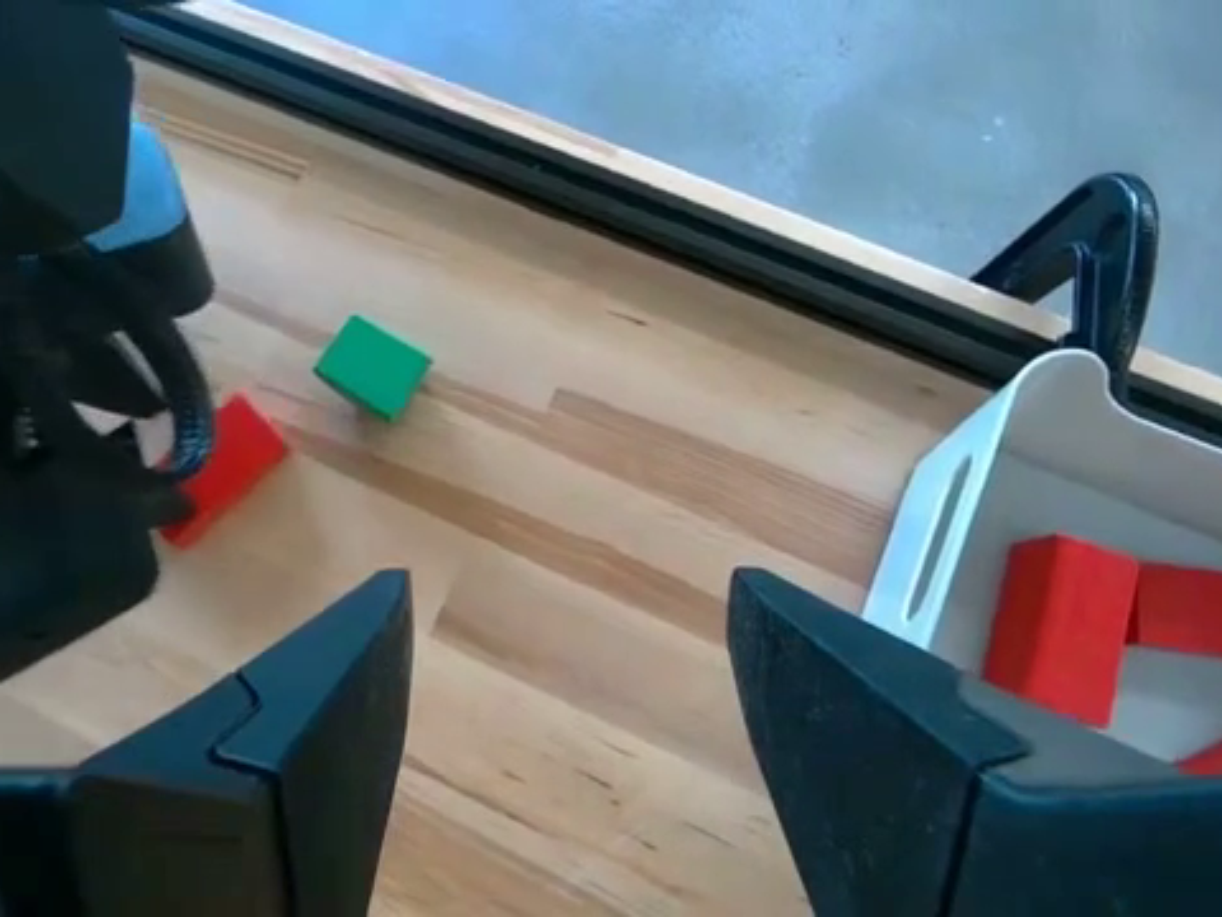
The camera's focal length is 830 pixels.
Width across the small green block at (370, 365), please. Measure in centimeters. 3.8
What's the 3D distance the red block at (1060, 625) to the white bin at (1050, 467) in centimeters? 7.0
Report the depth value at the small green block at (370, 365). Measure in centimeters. 33.0
